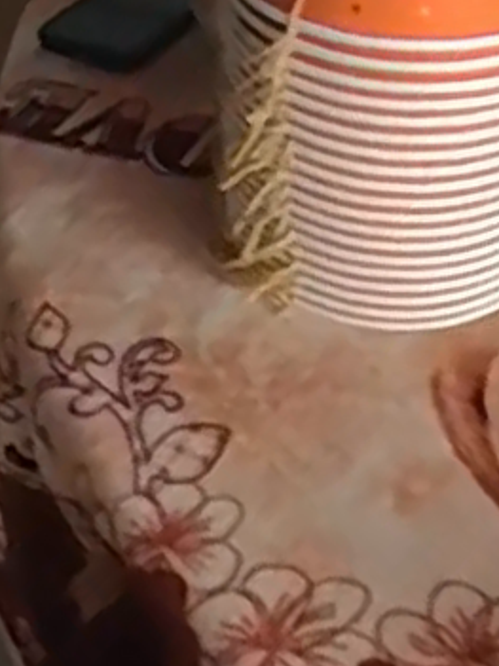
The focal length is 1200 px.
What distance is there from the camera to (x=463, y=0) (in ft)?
1.473

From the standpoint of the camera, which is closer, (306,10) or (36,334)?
(306,10)

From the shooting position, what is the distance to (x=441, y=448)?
0.507 metres

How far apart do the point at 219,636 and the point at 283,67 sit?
8.79 inches

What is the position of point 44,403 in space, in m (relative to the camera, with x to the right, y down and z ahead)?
(-0.092, 0.031, 0.534)

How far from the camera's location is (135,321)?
0.560 meters

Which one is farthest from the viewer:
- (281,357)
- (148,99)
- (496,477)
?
(148,99)

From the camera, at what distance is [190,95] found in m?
0.686

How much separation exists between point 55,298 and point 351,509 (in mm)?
183

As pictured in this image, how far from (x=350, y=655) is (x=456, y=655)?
1.48 inches

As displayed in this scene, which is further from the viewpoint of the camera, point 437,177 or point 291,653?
point 437,177

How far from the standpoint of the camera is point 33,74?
0.725 metres

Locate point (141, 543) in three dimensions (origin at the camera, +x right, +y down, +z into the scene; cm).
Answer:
(-4.3, 8.3, 47.8)

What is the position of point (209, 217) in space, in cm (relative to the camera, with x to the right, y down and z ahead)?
(-2.1, -6.1, 62.9)

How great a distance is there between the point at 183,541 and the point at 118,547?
0.087ft

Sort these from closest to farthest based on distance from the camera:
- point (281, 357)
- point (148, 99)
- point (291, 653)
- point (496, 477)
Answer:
point (291, 653) → point (496, 477) → point (281, 357) → point (148, 99)

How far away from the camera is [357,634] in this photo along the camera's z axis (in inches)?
17.52

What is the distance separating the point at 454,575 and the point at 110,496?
0.139m

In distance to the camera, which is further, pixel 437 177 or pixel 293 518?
pixel 437 177

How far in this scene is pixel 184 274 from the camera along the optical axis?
0.588 metres

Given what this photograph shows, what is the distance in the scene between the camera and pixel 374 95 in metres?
0.504

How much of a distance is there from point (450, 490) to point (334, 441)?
0.170 feet

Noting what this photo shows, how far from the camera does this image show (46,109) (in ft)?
2.302
